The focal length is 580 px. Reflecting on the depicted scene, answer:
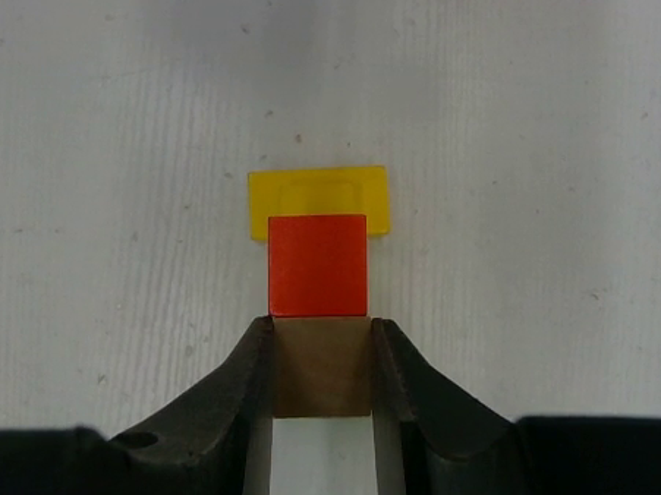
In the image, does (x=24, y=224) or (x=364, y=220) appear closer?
(x=364, y=220)

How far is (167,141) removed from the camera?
226mm

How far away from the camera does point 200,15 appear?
0.755 feet

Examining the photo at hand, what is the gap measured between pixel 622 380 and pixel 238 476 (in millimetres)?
195

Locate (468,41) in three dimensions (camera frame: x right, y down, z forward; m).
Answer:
(0.055, -0.082, 0.229)

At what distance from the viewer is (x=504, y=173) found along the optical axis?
0.226 meters

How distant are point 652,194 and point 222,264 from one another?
6.73 inches

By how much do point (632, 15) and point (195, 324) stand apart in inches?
8.41

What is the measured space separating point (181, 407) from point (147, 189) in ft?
0.501

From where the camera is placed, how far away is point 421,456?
0.212 ft

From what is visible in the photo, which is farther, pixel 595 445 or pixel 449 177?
pixel 449 177

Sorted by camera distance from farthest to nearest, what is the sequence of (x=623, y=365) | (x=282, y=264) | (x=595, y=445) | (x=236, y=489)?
(x=623, y=365) > (x=282, y=264) > (x=236, y=489) > (x=595, y=445)

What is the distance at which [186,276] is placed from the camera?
22.3cm

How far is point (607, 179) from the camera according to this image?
22.5 centimetres

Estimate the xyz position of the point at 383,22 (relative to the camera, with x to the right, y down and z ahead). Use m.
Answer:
(0.021, -0.090, 0.230)

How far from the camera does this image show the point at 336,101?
0.228 meters

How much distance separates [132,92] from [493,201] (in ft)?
0.486

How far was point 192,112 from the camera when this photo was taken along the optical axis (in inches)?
8.94

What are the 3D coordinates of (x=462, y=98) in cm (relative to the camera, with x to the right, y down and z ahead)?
(5.2, -5.9, 22.8)

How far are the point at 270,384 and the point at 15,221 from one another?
157mm

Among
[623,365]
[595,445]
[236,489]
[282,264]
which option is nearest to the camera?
[595,445]

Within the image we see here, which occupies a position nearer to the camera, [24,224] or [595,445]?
[595,445]

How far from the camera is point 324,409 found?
138 mm
